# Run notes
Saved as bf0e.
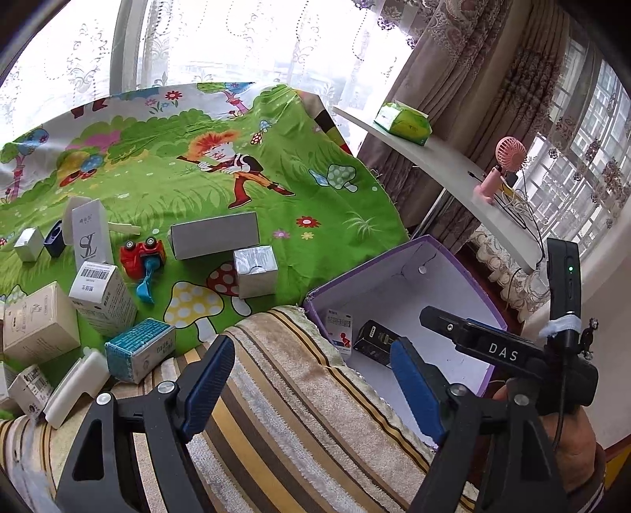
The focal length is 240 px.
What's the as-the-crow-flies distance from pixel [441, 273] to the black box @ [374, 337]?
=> ~20.6 cm
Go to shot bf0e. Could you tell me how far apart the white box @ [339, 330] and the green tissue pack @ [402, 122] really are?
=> ~53.4 cm
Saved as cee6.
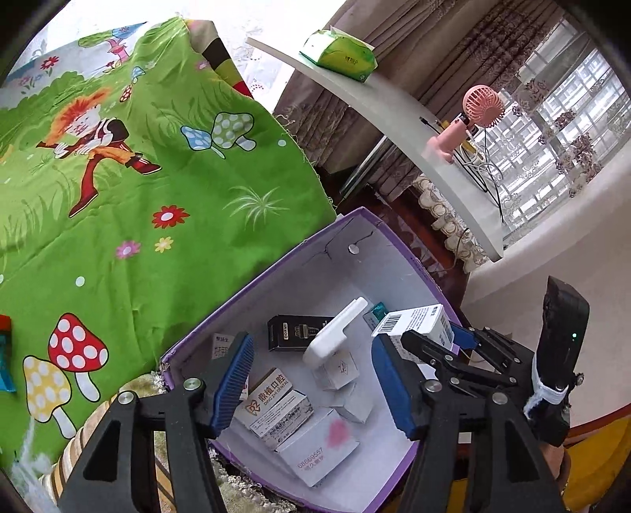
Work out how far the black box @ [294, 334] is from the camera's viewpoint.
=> ~27.8 cm
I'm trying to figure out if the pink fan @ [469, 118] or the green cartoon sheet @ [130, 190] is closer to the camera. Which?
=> the green cartoon sheet
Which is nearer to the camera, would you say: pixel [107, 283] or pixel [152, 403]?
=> pixel [152, 403]
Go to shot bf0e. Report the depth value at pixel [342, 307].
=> ~39.7 cm
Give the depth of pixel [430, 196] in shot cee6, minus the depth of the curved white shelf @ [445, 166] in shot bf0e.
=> 87.3 cm
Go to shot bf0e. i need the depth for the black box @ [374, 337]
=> ~34.1 cm
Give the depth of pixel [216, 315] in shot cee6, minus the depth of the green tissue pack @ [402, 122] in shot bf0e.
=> -33.0 cm
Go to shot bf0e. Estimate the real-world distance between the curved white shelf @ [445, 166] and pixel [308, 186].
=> ~39.4 cm
